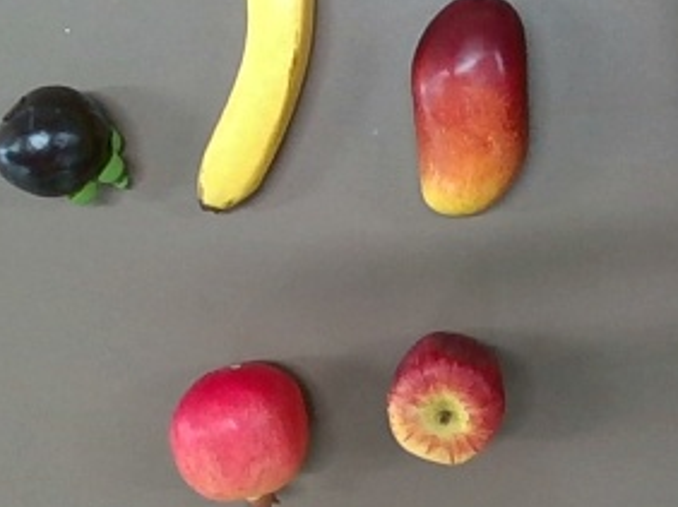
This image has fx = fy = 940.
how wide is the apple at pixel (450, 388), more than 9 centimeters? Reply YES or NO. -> NO.
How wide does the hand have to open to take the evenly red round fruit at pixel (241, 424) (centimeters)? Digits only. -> 7.6
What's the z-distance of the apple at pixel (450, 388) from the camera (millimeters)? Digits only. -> 511
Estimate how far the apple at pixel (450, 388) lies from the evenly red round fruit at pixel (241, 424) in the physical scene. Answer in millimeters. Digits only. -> 119
